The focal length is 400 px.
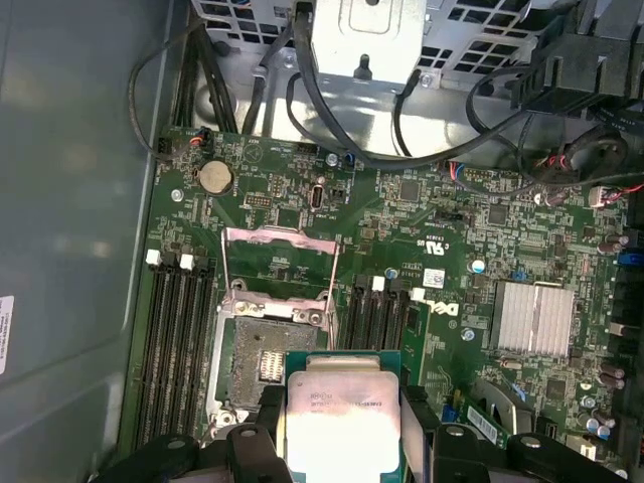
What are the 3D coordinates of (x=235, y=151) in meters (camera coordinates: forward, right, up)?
(0.254, -0.053, 0.060)

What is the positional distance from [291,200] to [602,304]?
0.689 feet

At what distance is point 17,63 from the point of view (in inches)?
5.07

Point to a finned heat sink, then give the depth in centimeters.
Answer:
(532, 316), 24.4 centimeters

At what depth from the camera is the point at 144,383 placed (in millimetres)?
247

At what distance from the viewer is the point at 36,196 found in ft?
0.49

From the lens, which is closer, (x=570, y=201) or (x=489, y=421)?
(x=489, y=421)

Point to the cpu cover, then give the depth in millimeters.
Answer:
(284, 237), 251 millimeters

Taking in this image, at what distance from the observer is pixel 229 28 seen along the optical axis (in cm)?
24.6

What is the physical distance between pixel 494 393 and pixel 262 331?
13.6 centimetres

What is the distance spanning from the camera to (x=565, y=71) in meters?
0.18

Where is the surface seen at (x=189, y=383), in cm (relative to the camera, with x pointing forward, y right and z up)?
(24.7, -8.1, -8.6)

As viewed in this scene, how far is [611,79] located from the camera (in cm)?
18.1

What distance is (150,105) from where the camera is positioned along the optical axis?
0.24 m

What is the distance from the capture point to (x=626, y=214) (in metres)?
0.26

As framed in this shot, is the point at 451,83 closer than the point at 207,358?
No

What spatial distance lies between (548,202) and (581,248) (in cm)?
3.6

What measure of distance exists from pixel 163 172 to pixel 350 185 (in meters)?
0.12

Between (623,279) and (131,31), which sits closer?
(131,31)
